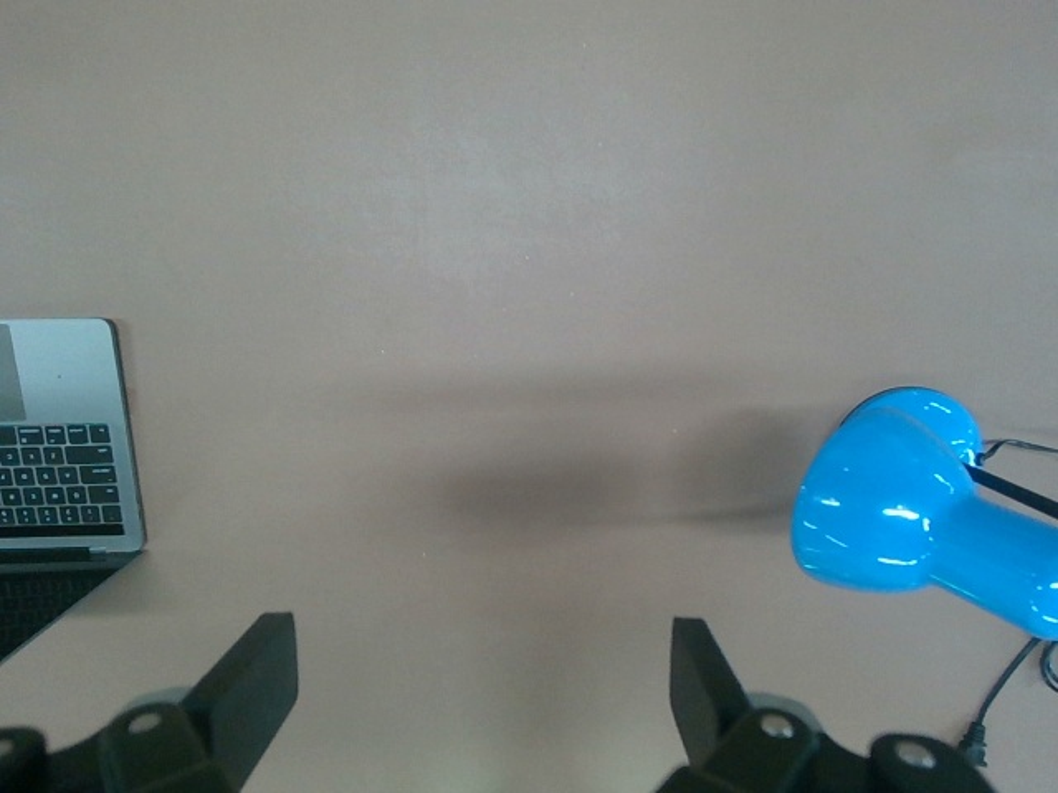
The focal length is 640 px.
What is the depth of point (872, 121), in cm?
53.4
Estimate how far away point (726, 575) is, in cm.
61.0
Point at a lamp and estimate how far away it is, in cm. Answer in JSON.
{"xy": [890, 511], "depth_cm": 34.3}
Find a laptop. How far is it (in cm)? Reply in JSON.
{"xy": [71, 512], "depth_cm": 57.1}
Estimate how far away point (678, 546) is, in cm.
60.2
